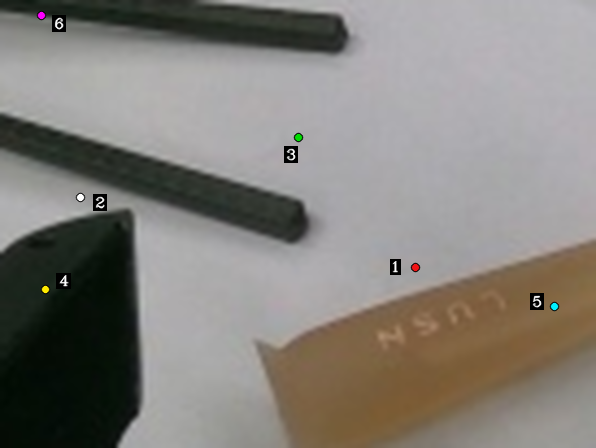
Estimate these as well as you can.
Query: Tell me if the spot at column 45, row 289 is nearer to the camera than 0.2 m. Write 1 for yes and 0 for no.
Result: 1
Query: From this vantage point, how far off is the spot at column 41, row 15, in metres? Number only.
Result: 0.215
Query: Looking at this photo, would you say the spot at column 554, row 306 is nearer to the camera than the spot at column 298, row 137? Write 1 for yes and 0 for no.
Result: 1
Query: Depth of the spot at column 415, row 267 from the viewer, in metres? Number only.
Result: 0.157
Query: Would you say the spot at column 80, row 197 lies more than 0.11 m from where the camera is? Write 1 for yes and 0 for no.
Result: 1
